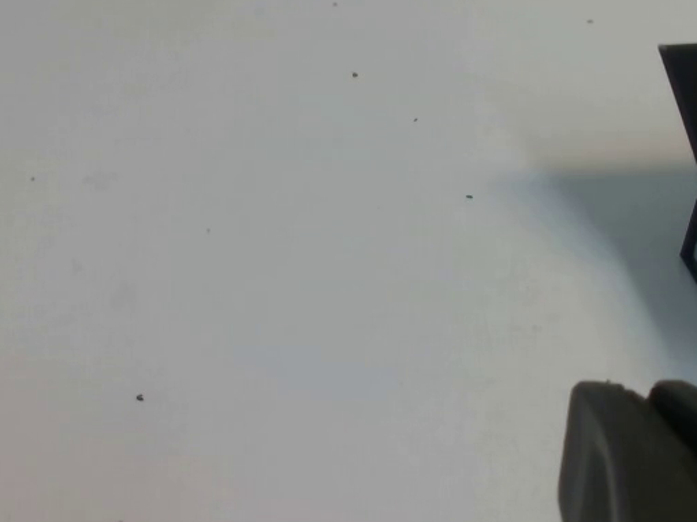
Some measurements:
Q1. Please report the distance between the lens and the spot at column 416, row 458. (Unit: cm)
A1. The spot at column 416, row 458 sits about 26.6cm away.

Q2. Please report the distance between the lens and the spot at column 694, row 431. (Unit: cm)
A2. The spot at column 694, row 431 sits about 9.7cm away.

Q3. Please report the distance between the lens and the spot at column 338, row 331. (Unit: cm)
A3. The spot at column 338, row 331 sits about 30.9cm away.

